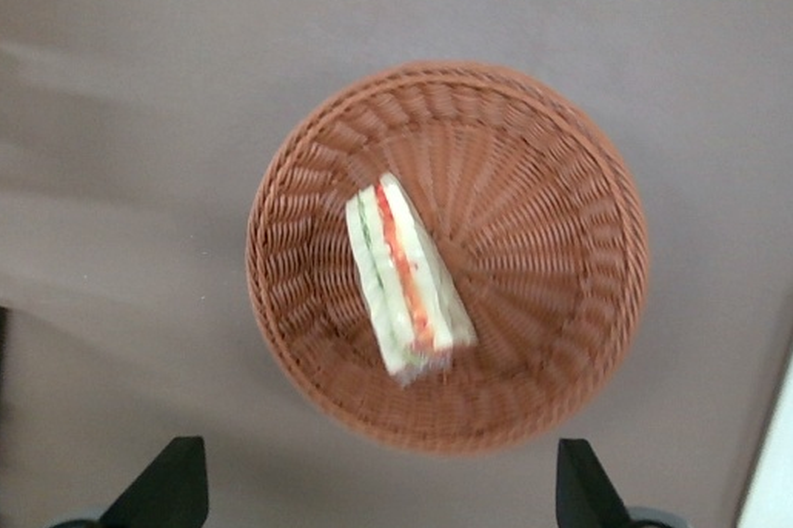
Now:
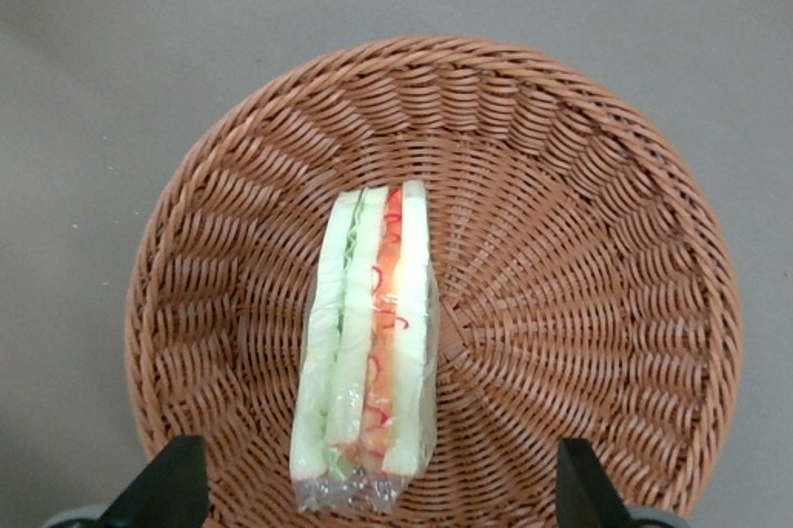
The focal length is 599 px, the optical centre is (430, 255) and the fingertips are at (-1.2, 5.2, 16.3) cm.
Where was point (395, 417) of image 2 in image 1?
[430, 320]
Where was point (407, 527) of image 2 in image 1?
[471, 374]
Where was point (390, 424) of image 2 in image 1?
[429, 324]
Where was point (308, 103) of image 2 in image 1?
[321, 135]
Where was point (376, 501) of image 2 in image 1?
[437, 366]
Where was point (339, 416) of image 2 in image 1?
[399, 332]
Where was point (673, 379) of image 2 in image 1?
[611, 269]
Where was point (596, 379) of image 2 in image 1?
[562, 273]
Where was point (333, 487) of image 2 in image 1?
[413, 369]
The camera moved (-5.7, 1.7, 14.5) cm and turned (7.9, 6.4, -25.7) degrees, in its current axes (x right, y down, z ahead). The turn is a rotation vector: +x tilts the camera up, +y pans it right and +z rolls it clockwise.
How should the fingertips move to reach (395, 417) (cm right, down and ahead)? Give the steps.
Match in image 1: (430, 320)
Lens distortion: small
Corrected for the turn = (430, 320) rotated by (-7.9, -6.4, 25.7) degrees = (316, 382)
Parallax in x = 316 - 395 = -79 px
Pixels from centre = 316 - 430 = -114 px
Depth = (focal length · move right - pixels from centre · move ahead) / parallax = (599 · (-5.7) - (-114) · 14.5) / (-79) = (-3414.3 - (-1653)) / (-79) = -1761.3 / (-79) = 22.3 cm
Right of the camera = (x - centre x) · depth / focal length = (395 - 430) · 22.3 / 599 = -1.3 cm
Down from the camera = (y - centre y) · depth / focal length = (417 - 255) · 22.3 / 599 = 6.0 cm
From the fingertips = (right, down, depth) - fingertips = (-1.3, 6.0, 22.3) - (-1.2, 5.2, 16.3) = (-0.1, 0.8, 6.0) cm
Is that point where the fingertips would close? no
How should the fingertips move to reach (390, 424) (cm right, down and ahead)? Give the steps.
Match in image 1: (429, 324)
Lens distortion: small
Corrected for the turn = (429, 324) rotated by (-7.9, -6.4, 25.7) degrees = (313, 385)
Parallax in x = 313 - 390 = -77 px
Pixels from centre = 313 - 430 = -117 px
Depth = (focal length · move right - pixels from centre · move ahead) / parallax = (599 · (-5.7) - (-117) · 14.5) / (-77) = (-3414.3 - (-1696.5)) / (-77) = -1717.8 / (-77) = 22.3 cm
Right of the camera = (x - centre x) · depth / focal length = (390 - 430) · 22.3 / 599 = -1.5 cm
Down from the camera = (y - centre y) · depth / focal length = (424 - 255) · 22.3 / 599 = 6.3 cm
From the fingertips = (right, down, depth) - fingertips = (-1.5, 6.3, 22.3) - (-1.2, 5.2, 16.3) = (-0.3, 1.1, 6.0) cm
Is that point where the fingertips would close? no
